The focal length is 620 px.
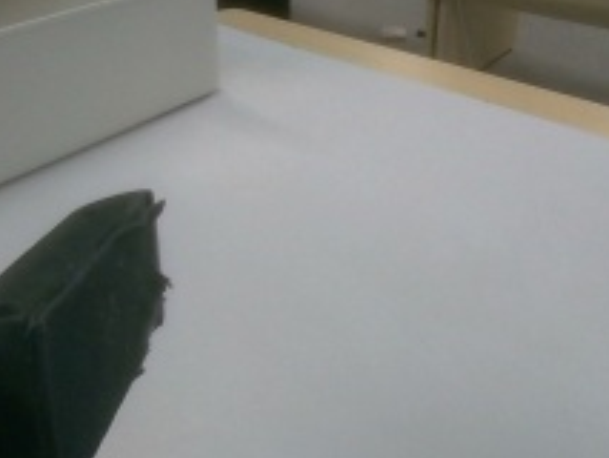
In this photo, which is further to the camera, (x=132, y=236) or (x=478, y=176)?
(x=478, y=176)

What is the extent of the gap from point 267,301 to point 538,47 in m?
2.395

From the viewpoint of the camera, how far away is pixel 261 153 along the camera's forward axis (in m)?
0.416

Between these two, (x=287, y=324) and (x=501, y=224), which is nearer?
(x=287, y=324)

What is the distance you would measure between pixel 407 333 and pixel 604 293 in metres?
0.101

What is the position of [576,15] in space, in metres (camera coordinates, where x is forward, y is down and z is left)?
(1.637, -0.589, -0.752)

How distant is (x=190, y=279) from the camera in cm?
32.0

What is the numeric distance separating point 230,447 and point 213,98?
30.7 cm

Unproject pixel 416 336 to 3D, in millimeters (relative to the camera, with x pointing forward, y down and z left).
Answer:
(282, 48, -51)

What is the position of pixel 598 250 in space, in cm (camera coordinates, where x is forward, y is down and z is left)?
(32.2, 1.1, -15.6)

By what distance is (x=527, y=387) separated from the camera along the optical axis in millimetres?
257

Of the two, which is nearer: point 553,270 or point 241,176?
point 553,270

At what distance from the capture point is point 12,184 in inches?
15.62

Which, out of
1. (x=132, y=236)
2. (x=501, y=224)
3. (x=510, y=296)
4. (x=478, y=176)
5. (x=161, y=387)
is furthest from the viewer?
(x=478, y=176)

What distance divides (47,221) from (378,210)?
0.189 meters

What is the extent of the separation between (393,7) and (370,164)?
7.656ft

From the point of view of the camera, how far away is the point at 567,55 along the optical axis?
229.1 cm

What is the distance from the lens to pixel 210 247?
1.115ft

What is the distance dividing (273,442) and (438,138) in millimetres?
252

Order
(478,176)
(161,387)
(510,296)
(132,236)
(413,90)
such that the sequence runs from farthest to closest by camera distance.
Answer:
1. (413,90)
2. (478,176)
3. (510,296)
4. (161,387)
5. (132,236)

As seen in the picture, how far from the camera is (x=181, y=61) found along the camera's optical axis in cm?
45.7

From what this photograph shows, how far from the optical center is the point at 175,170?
403mm

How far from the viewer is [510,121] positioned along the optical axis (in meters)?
0.436
